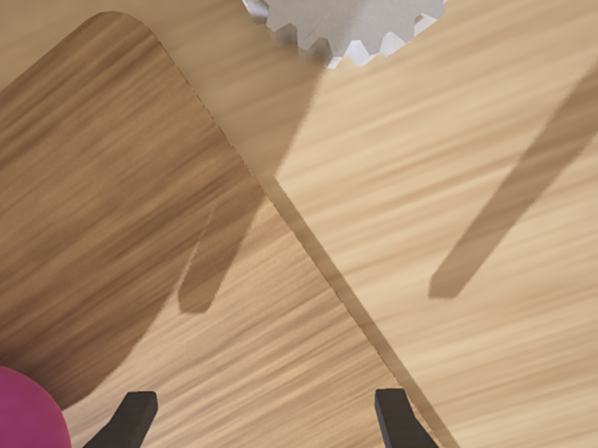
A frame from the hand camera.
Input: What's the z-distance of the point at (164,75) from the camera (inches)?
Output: 3.6 in
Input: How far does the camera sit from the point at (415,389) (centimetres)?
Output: 12.1 cm
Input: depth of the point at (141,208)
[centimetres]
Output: 10.2 cm
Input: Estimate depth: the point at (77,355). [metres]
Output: 0.116 m
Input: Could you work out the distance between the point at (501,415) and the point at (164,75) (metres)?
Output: 0.150 m
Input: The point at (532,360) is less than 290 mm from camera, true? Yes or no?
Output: Yes
